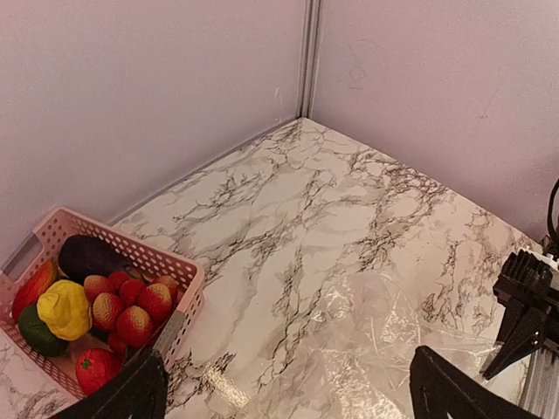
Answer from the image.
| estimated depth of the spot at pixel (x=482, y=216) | 21.5 inches |
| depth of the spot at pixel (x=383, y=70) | 23.8 inches |
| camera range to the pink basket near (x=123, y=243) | 14.2 inches |
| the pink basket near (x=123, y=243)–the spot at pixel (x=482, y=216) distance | 26.7 inches |
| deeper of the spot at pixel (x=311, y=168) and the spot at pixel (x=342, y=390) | The spot at pixel (x=311, y=168) |
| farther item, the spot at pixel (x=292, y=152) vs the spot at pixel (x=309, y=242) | The spot at pixel (x=292, y=152) |
